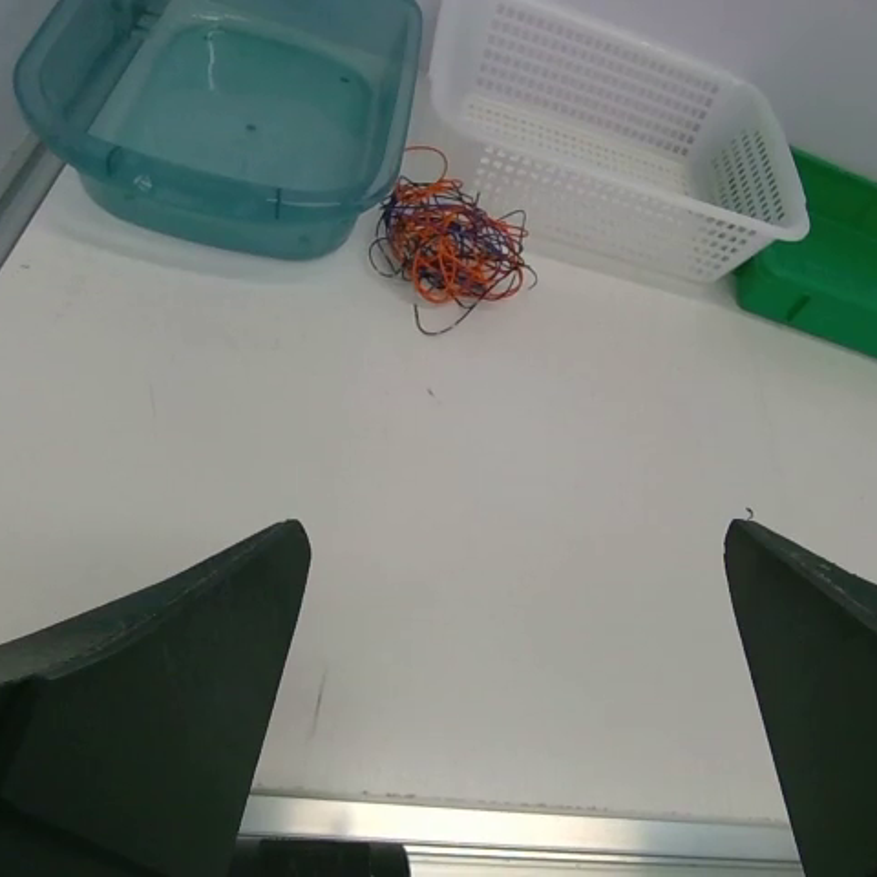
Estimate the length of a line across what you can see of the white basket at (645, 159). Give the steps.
Physical size ≈ 34.7 cm
Opposite edges: (434, 86), (808, 222)
Size in the image = √((808 − 434)² + (222 − 86)²) = 398 px
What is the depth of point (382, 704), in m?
0.41
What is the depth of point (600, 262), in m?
0.66
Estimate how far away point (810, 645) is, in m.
0.10
